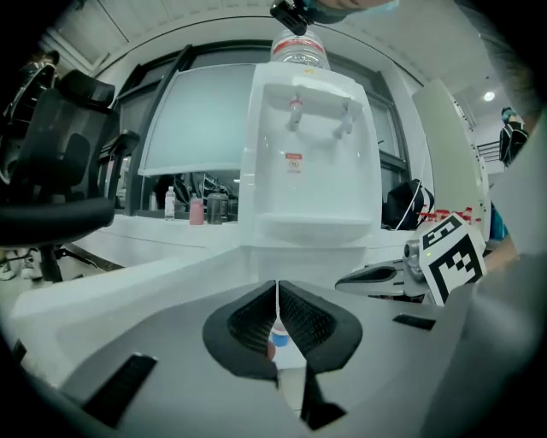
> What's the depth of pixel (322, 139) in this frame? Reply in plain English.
The camera is 24.8 cm from pixel (322, 139).
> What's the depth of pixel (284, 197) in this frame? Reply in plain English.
The camera is 24.7 cm from pixel (284, 197).
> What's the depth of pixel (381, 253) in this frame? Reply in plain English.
The camera is 64.4 cm from pixel (381, 253).
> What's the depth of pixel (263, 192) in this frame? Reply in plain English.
The camera is 23.7 cm from pixel (263, 192).
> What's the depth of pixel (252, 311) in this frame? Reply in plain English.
The camera is 7.3 cm from pixel (252, 311).
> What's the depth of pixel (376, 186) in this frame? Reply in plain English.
The camera is 22.7 cm from pixel (376, 186).
